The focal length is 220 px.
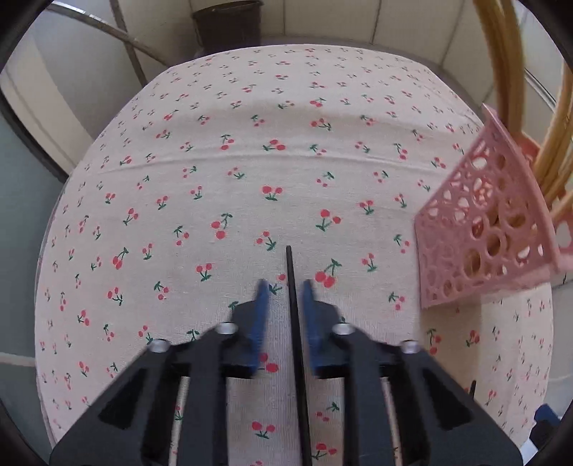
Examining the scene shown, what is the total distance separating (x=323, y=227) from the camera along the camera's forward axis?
0.462 feet

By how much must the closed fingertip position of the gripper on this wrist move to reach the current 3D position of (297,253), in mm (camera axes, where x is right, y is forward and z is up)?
(7, 4, 23)

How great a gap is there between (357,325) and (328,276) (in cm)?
3.5

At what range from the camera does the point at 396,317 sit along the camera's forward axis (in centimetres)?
11.8

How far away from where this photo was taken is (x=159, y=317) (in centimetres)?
11.8

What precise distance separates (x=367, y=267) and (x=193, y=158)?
15.6cm

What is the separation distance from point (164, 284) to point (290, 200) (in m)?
0.102

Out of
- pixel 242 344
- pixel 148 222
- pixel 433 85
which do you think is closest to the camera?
pixel 242 344

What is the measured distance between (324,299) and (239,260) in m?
0.056

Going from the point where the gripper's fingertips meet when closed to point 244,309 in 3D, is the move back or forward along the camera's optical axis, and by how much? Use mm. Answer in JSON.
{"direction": "back", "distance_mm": 35}

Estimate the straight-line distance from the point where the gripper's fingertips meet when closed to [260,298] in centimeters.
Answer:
2.8

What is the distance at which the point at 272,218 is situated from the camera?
0.470ft

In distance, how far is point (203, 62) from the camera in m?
0.242

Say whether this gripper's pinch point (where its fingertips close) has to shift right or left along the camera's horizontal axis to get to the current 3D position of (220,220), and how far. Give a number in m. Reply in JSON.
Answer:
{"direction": "left", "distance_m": 0.044}

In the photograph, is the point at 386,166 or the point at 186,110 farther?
the point at 186,110

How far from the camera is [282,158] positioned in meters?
0.162

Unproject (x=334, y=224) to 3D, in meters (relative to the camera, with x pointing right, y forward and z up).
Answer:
(0.031, 0.142, 0.006)

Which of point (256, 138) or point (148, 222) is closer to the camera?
point (148, 222)

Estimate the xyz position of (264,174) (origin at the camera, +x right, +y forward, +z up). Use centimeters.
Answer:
(-1.6, 15.7, 4.4)

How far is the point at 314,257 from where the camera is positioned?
0.133 meters

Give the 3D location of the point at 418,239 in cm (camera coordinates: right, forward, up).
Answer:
(9.1, 13.3, -0.4)

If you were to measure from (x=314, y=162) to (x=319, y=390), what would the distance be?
6.09 inches

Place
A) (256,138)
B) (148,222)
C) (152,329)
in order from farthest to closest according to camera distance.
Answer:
(256,138) > (148,222) > (152,329)

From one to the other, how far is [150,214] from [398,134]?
8.78 inches

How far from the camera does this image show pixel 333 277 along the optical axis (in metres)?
0.128

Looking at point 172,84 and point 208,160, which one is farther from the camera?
point 172,84

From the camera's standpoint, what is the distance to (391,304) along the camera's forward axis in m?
0.121
